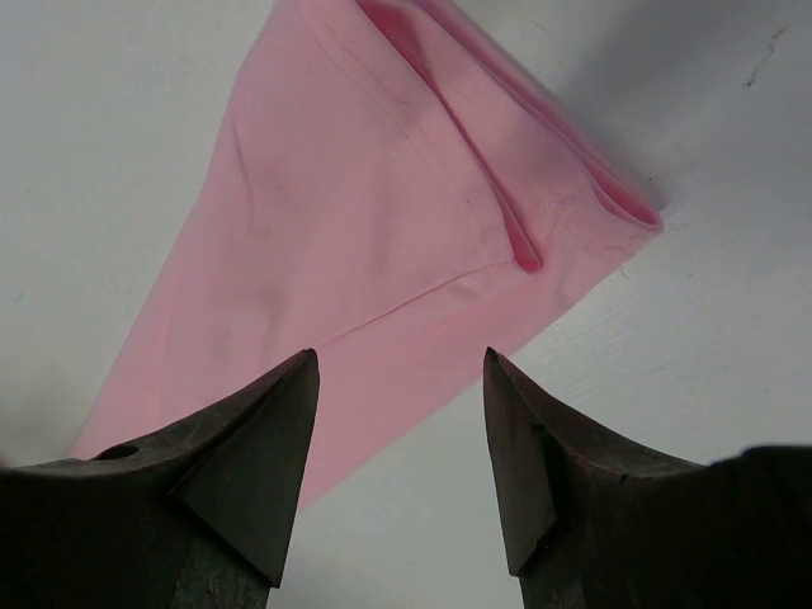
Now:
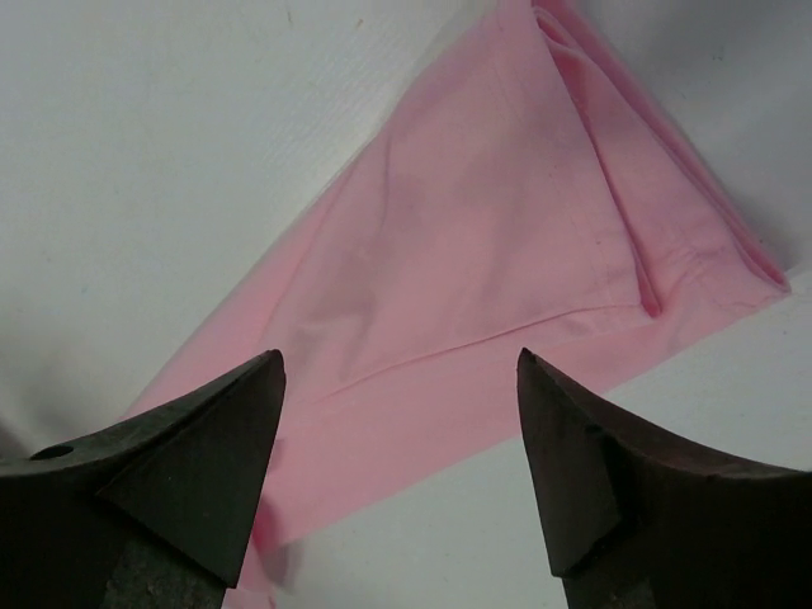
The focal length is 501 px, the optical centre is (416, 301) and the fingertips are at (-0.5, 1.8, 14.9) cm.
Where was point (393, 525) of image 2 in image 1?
[347, 513]
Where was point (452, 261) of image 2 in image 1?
[336, 238]
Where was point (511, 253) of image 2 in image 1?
[389, 222]
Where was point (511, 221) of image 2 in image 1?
[381, 189]
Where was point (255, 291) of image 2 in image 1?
[164, 289]
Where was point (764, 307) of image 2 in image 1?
[637, 249]
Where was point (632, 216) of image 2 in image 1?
[494, 167]
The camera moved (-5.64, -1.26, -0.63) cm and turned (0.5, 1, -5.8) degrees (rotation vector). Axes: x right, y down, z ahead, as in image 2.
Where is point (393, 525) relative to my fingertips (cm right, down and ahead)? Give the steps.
Same point in image 1: (347, 513)
Lens distortion: small
Without the rotation = (347, 513) rotated by (-0.5, -1, 5.8) degrees = (316, 510)
Disparity in x = 316 - 393 = -77 px
Pixels from centre = 316 - 416 = -100 px
Depth = (focal length * move right - pixels from centre * move ahead) / disparity = (501 * (-5.64) - (-100) * (-0.63)) / (-77) = (-2825.64 - 63) / (-77) = -2888.64 / (-77) = 37.5 cm
Right of the camera = (x - centre x) * depth / focal length = (393 - 416) * 37.5 / 501 = -1.7 cm
Down from the camera = (y - centre y) * depth / focal length = (525 - 301) * 37.5 / 501 = 16.8 cm
Offset = (right, down, depth) - fingertips = (-1.7, 16.8, 37.5) - (-0.5, 1.8, 14.9) = (-1.2, 15.0, 22.6) cm
Would closing now pinch that exact spot? no
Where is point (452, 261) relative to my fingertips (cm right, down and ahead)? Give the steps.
Same point in image 1: (336, 238)
Lens distortion: small
Without the rotation = (336, 238) rotated by (-0.5, -1, 5.8) degrees = (334, 234)
Disparity in x = 334 - 452 = -118 px
Pixels from centre = 334 - 416 = -82 px
Depth = (focal length * move right - pixels from centre * move ahead) / disparity = (501 * (-5.64) - (-82) * (-0.63)) / (-118) = (-2825.64 - 51.66) / (-118) = -2877.3 / (-118) = 24.4 cm
Right of the camera = (x - centre x) * depth / focal length = (452 - 416) * 24.4 / 501 = 1.8 cm
Down from the camera = (y - centre y) * depth / focal length = (261 - 301) * 24.4 / 501 = -1.9 cm
Offset = (right, down, depth) - fingertips = (1.8, -1.9, 24.4) - (-0.5, 1.8, 14.9) = (2.3, -3.7, 9.5) cm
Would closing now pinch that exact spot? no
